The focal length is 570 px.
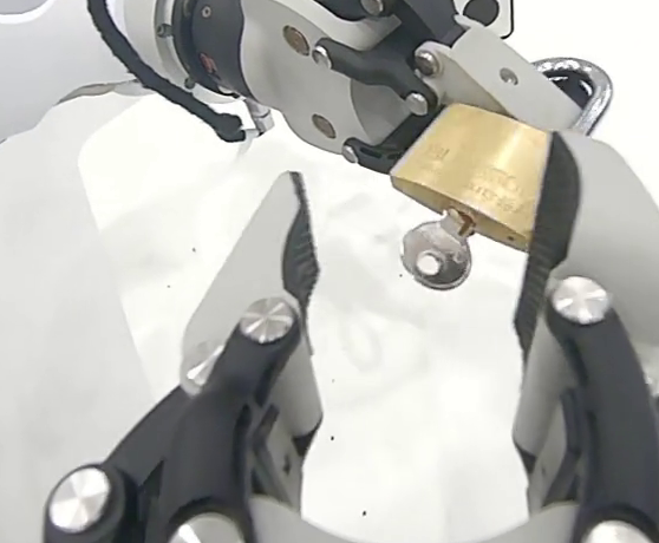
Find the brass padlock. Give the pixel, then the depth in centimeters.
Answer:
[474, 169], 14.9 centimeters

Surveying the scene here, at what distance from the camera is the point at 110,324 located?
1423 mm

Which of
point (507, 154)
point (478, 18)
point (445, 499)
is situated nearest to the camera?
point (507, 154)

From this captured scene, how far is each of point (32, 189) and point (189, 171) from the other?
149.7 centimetres

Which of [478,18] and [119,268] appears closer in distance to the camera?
[478,18]

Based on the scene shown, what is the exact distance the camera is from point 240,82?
21.8 cm

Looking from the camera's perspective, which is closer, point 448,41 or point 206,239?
point 448,41

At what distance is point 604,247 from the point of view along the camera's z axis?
0.09m

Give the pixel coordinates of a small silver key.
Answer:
(436, 256)

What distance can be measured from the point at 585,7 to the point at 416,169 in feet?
1.15

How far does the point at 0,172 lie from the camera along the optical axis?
1.87m

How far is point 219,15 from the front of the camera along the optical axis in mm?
209

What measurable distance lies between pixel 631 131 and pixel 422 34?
25.5cm

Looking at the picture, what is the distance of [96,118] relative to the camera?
1804mm

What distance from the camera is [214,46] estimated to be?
0.22m

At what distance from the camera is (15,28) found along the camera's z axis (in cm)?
24.7

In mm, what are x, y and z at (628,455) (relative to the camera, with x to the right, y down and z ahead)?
(37, 23, 69)

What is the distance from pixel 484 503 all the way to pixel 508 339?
88 millimetres

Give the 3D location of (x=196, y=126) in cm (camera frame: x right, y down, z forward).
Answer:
(-11.7, -13.4, 51.8)
